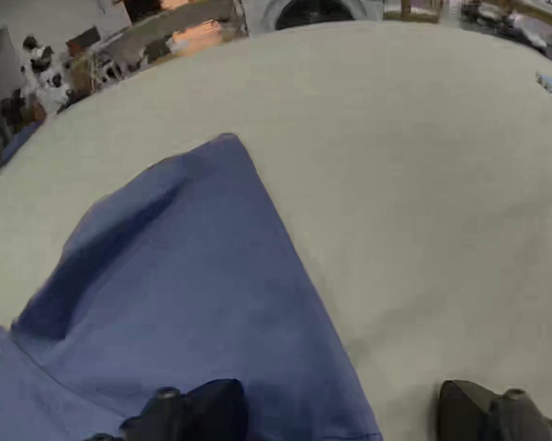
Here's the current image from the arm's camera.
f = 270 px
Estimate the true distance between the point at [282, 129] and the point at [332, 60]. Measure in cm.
19.6cm
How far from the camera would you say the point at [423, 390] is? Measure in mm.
78mm
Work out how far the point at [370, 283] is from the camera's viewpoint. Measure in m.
0.112m
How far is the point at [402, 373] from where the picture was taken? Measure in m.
0.084m
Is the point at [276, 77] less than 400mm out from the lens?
Yes
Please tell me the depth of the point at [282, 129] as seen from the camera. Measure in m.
0.212m
